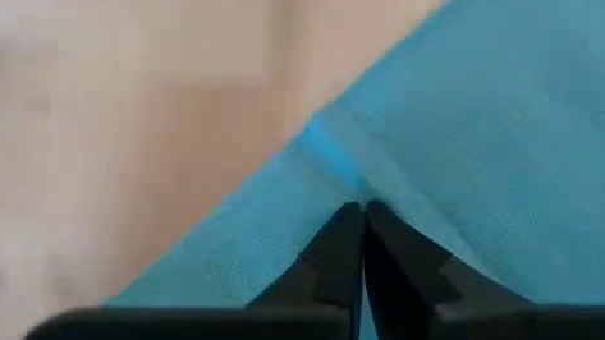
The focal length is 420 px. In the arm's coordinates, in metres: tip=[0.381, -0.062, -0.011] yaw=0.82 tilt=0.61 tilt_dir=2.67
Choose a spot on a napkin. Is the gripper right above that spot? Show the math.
Napkin: at (330, 157)
Spot straight below the gripper: (361, 228)
Gap right in the picture ≈ -0.008 m
Gap up in the picture ≈ 0.019 m
Picture right, in the arm's axes = (cos(yaw), sin(yaw)) = (cos(0.82), sin(0.82)) = (0.682, 0.731)
Picture up, in the arm's axes = (-sin(yaw), cos(yaw)) = (-0.731, 0.682)
Move = gap right * picture right + gap up * picture up = -0.008 * (0.682, 0.731) + 0.019 * (-0.731, 0.682) = (-0.019, 0.007) m
New position = tip + move = (0.381, -0.062) + (-0.019, 0.007) = (0.362, -0.055) m
Length of the move = sqrt((-0.019)^2 + 0.007^2) = 0.02025 m
Lined up (within 0.02 m)? 0.02025 >= 0.02, so no
